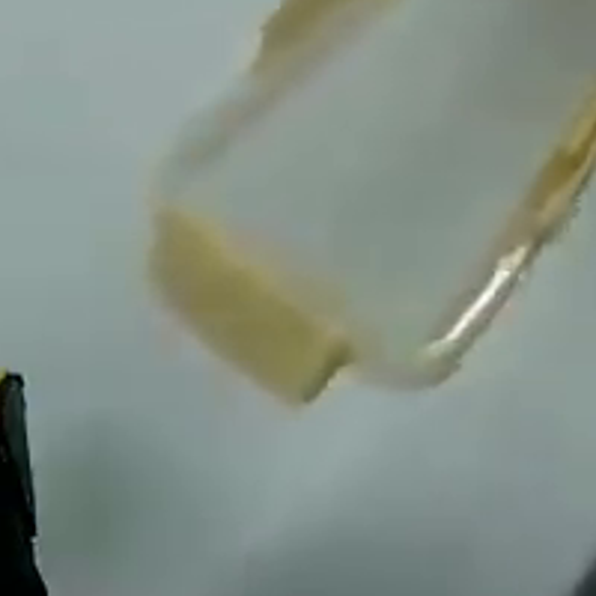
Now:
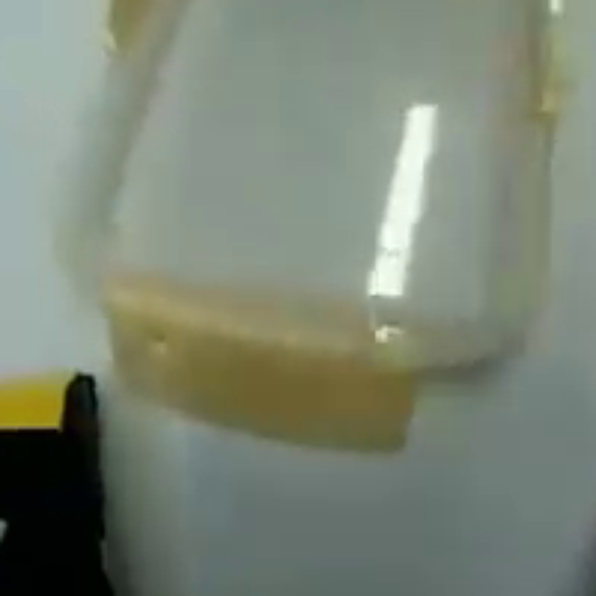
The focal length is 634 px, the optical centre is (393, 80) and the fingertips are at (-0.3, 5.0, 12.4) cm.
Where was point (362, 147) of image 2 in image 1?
[403, 191]
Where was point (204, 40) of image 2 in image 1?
[332, 85]
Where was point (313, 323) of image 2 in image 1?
[292, 284]
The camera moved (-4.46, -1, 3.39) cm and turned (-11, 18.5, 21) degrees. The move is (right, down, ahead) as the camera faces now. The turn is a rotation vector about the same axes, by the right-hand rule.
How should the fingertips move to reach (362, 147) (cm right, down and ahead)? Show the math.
Same point in image 1: (403, 191)
Lens distortion: small
With the camera's turn undone = (403, 191) rotated by (11, -18.5, -21) degrees = (216, 99)
Shift in x = 216 - 362 = -146 px
Pixels from centre = 216 - 393 = -177 px
Depth = (focal length * move right - pixels from centre * move ahead) / shift = (634 * (-4.46) - (-177) * 3.39) / (-146) = (-2827.64 - (-600.03)) / (-146) = -2227.61 / (-146) = 15.3 cm
Right of the camera = (x - centre x) * depth / focal length = (362 - 393) * 15.3 / 634 = -0.7 cm
Down from the camera = (y - centre y) * depth / focal length = (147 - 80) * 15.3 / 634 = 1.6 cm
Offset = (right, down, depth) - fingertips = (-0.7, 1.6, 15.3) - (-0.3, 5.0, 12.4) = (-0.4, -3.4, 2.9) cm
Between the fingers? no
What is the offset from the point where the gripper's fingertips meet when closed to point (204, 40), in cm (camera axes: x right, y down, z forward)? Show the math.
Same point in image 1: (332, 85)
Lens distortion: small
With the camera's turn undone = (332, 85) rotated by (11, -18.5, -21) degrees = (96, 23)
Shift in x = 96 - 204 = -108 px
Pixels from centre = 96 - 393 = -297 px
Depth = (focal length * move right - pixels from centre * move ahead) / shift = (634 * (-4.46) - (-297) * 3.39) / (-108) = (-2827.64 - (-1006.83)) / (-108) = -1820.81 / (-108) = 16.9 cm
Right of the camera ~ -5.2 cm
Down from the camera ~ -1.1 cm
Offset = (right, down, depth) - fingertips = (-5.2, -1.1, 16.9) - (-0.3, 5.0, 12.4) = (-4.9, -6.1, 4.5) cm
Between the fingers? no
